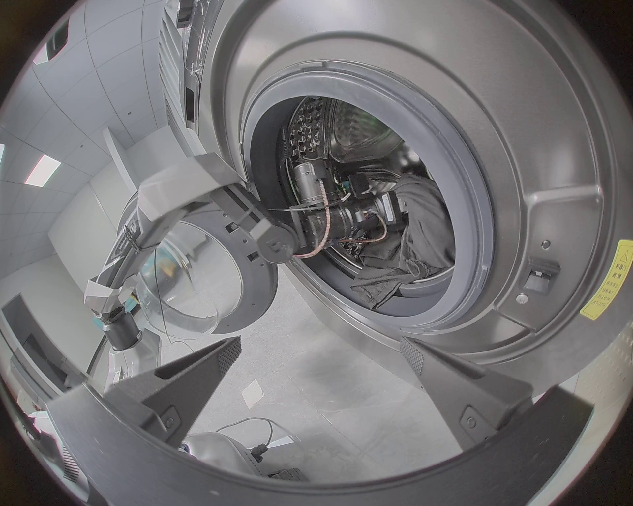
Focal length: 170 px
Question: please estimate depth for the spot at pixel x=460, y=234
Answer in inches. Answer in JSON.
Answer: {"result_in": 3.1}

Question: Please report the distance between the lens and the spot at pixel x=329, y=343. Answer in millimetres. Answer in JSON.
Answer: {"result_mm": 580}

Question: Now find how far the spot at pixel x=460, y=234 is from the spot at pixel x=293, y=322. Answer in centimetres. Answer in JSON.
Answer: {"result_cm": 75.7}

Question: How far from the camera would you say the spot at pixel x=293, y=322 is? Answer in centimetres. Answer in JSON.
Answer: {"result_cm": 73.8}

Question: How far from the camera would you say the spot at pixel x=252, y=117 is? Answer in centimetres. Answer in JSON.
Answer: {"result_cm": 14.2}

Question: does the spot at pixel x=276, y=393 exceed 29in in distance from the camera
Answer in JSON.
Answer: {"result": false}

